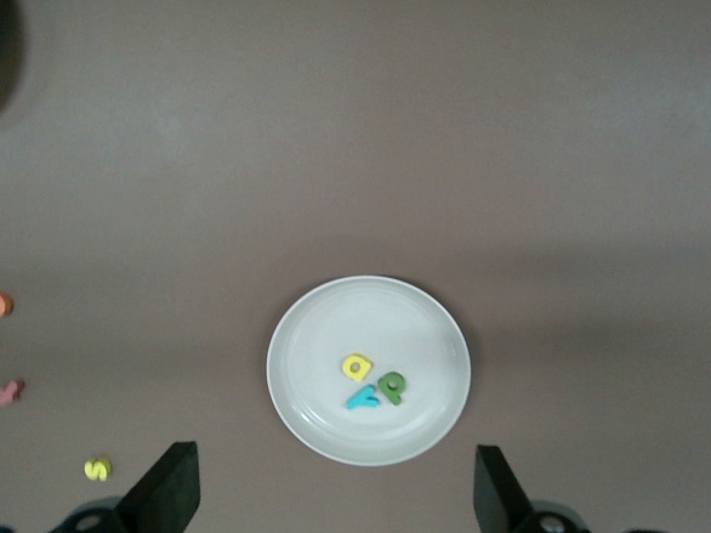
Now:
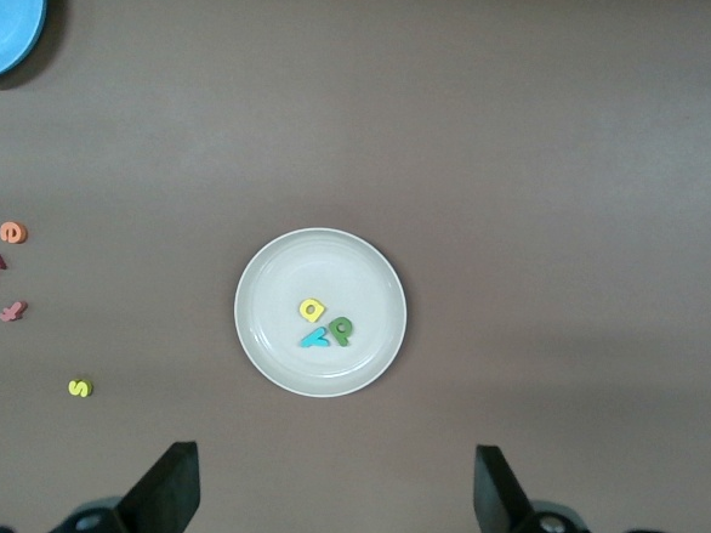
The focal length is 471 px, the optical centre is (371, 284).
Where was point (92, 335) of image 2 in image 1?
[104, 412]
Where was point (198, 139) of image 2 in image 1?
[202, 176]
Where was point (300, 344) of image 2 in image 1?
[345, 406]
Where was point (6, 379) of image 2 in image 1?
[12, 466]
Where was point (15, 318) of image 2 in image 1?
[12, 400]
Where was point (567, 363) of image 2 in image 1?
[657, 402]
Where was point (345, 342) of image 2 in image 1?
[397, 400]
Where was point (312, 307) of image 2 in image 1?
[357, 364]
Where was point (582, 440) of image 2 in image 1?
[677, 484]
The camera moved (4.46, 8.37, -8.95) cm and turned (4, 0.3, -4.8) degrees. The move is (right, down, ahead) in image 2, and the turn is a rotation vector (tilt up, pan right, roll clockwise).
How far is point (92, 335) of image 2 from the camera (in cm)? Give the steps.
Same point in image 1: (104, 412)
Lens distortion: small
With the camera's turn undone = (104, 412) rotated by (-4, -0.3, 4.8) degrees = (84, 425)
Shift in y = 425 - 335 = 90 px
Pixels from centre = 425 - 284 = 141 px
Depth = (focal length * move down - pixels from centre * move ahead) / shift = (471 * 8.37 - 141 * (-8.95)) / 90 = (3942.27 - (-1261.95)) / 90 = 5204.22 / 90 = 57.8 cm
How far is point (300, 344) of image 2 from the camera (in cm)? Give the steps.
Same point in image 1: (345, 406)
Lens distortion: small
With the camera's turn undone = (345, 406) rotated by (-4, -0.3, 4.8) degrees = (330, 439)
Shift in y = 439 - 344 = 95 px
Pixels from centre = 439 - 284 = 155 px
Depth = (focal length * move down - pixels from centre * move ahead) / shift = (471 * 8.37 - 155 * (-8.95)) / 95 = (3942.27 - (-1387.25)) / 95 = 5329.52 / 95 = 56.1 cm
